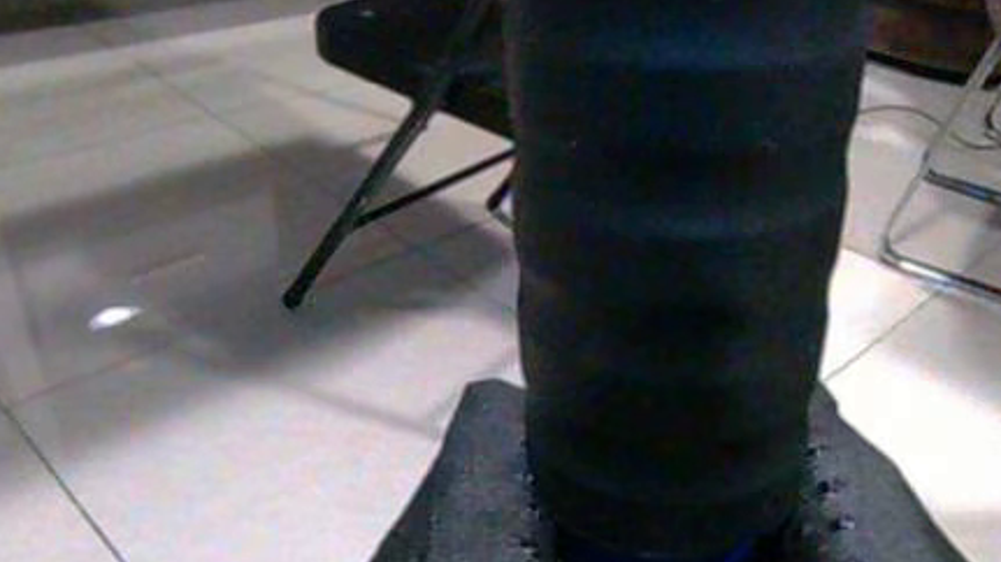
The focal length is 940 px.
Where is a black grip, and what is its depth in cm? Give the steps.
Pixel: (646, 379)
Opposite edges: (519, 167), (844, 172)
Size in the image = √((844 − 519)² + (172 − 167)²) = 325 px
Physical size ≈ 2.2 cm
Depth = focal length × physical size / size in the image = 940 × 2.2 / 325 = 6.4 cm
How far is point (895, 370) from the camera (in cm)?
114.7
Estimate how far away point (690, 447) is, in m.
0.06
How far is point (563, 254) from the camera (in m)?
0.06
